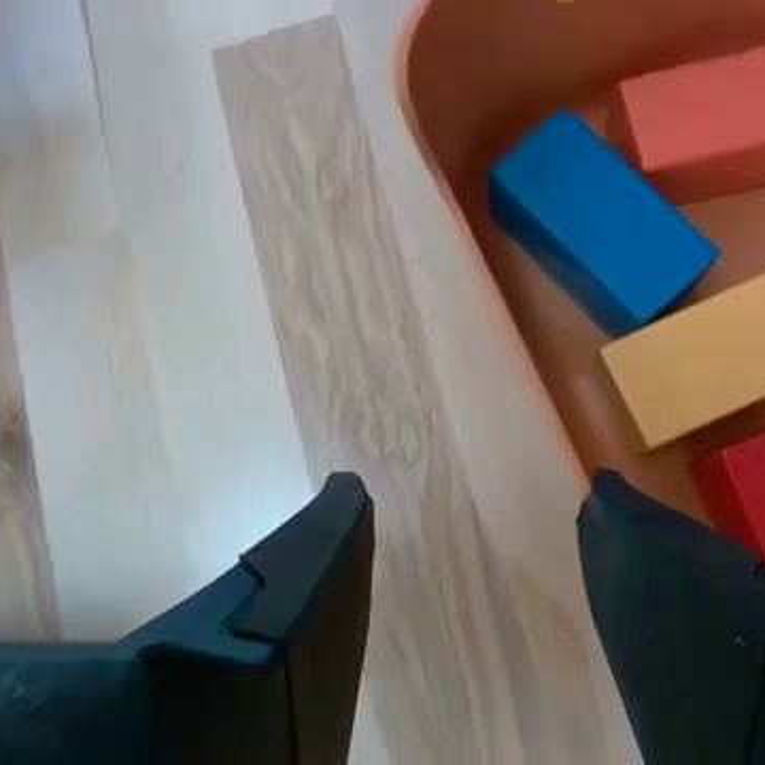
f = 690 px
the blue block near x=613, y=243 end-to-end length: 6 centimeters
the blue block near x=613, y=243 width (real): 3 centimeters
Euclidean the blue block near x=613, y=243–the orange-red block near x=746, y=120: 5 centimeters
